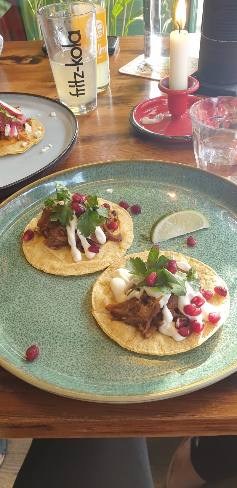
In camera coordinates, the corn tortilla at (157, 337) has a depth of 417 millimetres.
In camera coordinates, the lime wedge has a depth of 494 millimetres.
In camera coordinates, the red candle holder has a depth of 616 millimetres.
